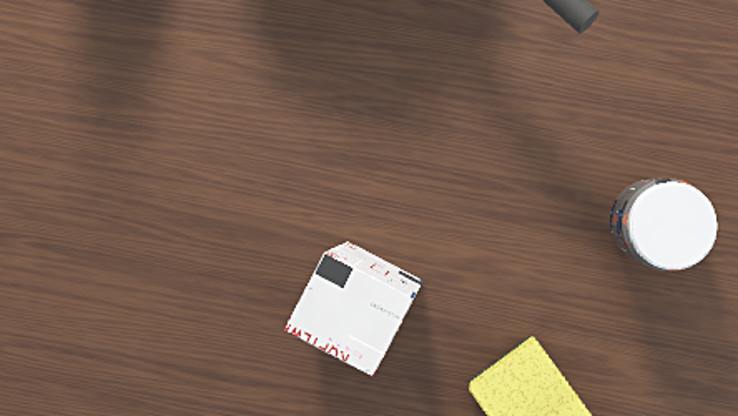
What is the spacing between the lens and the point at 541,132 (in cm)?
82.7

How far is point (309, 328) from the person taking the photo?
0.72 meters

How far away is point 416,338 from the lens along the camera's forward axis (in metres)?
0.84

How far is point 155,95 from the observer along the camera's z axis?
0.86 m

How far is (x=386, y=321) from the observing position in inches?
28.15

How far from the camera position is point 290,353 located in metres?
0.86

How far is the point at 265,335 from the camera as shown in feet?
2.81
